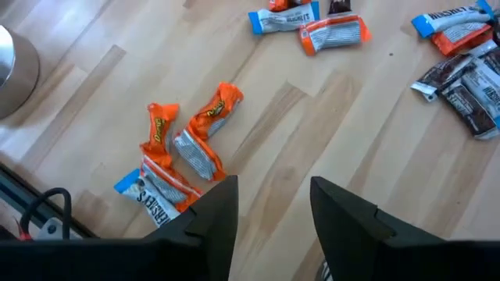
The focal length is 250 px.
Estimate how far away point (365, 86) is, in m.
0.31
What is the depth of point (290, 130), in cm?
30.7
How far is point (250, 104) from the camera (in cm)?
31.4
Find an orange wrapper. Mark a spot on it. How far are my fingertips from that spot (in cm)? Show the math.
Where the fingertips would meet: pixel (275, 187), depth ≈ 11.0 cm
Orange wrapper: pixel (212, 115), depth ≈ 29.5 cm
Ahead = object depth − fingertip depth = 29.5 − 11.0 = 18.5 cm
Right of the fingertips ≈ -5.6 cm
Down from the fingertips ≈ -5.0 cm
Distance = √(ahead² + right² + down²) = √(18.5² + (-5.6)² + (-5.0)²) = 20.0 cm
